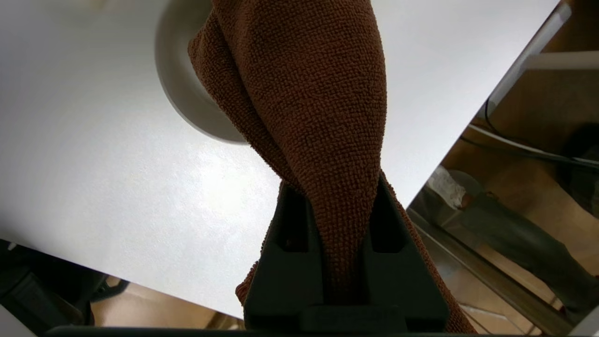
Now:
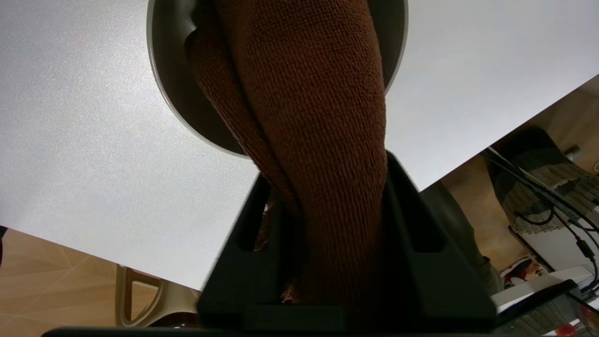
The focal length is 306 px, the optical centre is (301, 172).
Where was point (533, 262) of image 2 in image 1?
out of view
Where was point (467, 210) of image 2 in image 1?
[558, 234]
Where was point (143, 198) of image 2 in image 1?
[187, 226]
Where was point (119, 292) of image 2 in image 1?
out of view
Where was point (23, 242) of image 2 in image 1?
out of view
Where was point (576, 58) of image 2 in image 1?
[513, 22]
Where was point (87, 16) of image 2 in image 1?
[130, 95]
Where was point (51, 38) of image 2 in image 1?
[111, 114]
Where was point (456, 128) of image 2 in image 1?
[435, 108]
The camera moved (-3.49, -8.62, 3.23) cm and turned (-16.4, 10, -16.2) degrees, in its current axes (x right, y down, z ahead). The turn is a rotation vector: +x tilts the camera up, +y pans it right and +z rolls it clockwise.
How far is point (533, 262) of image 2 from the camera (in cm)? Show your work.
In image 1: out of view, so can't triangulate
Depth by eye: about 270.2 cm
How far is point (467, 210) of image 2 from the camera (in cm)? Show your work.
In image 1: (558, 234)
Lens distortion: small
Corrected for the turn = (558, 234) rotated by (16.4, -10, 16.2) degrees = (459, 197)
Shift in y = 197 - 210 = -13 px
Pixels from centre = 197 - 172 = 25 px
Depth = (focal length * move down - pixels from centre * move ahead) / shift = (306 * (-8.62) - 25 * 3.23) / (-13) = (-2637.72 - 80.75) / (-13) = -2718.47 / (-13) = 209.1 cm
